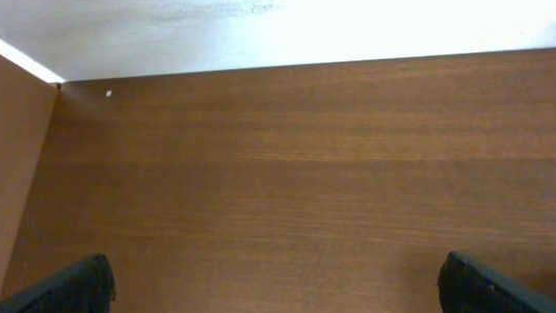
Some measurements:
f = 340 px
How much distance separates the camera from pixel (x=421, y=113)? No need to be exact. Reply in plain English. Along the camera's viewing axis, pixel (x=421, y=113) is 17 inches out.
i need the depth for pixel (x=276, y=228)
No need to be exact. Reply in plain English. The distance from the camera to pixel (x=276, y=228) is 17 inches.
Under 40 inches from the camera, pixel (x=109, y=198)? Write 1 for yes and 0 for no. 1
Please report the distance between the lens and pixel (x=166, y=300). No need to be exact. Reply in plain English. The range from the camera to pixel (x=166, y=300) is 17 inches.
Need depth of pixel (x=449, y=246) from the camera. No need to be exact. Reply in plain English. Pixel (x=449, y=246) lies at roughly 15 inches from the camera.
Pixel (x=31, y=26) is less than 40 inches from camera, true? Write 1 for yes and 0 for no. 1
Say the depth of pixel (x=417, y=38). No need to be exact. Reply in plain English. The camera sees pixel (x=417, y=38) at a depth of 17 inches.
